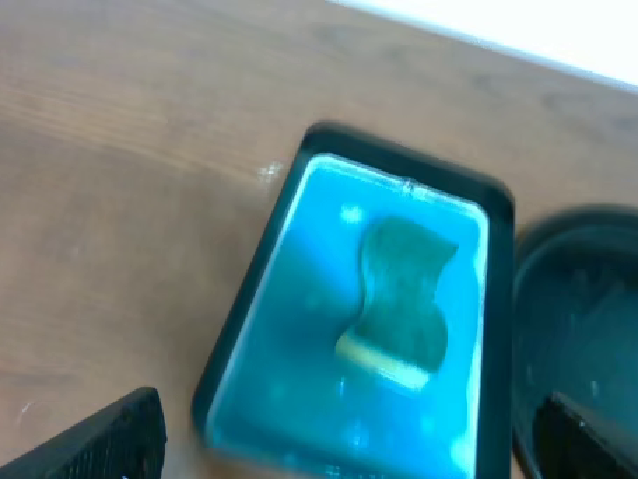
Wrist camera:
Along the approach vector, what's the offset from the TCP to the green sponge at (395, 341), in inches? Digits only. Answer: 6.8
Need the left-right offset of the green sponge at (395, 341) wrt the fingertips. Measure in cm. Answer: 3.0 right
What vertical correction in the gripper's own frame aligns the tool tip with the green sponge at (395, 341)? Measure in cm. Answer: 11.1 down
